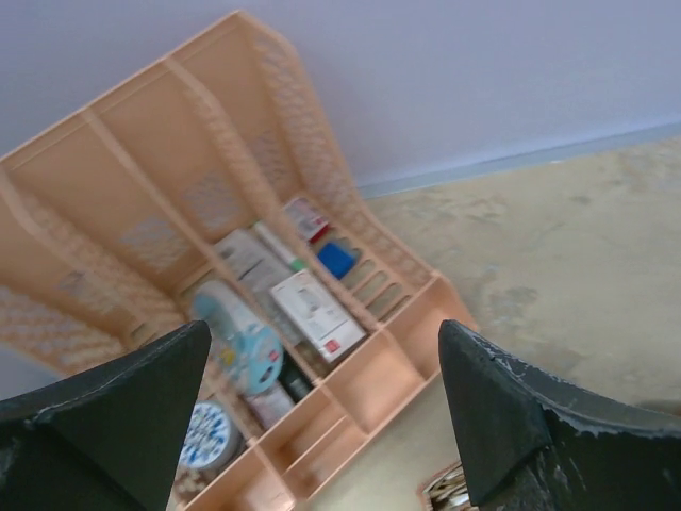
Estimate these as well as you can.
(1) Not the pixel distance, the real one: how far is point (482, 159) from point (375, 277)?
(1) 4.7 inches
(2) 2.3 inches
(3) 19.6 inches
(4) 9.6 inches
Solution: 4
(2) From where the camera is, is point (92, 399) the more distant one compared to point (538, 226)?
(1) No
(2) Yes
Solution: 1
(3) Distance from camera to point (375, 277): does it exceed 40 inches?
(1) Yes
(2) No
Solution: 2
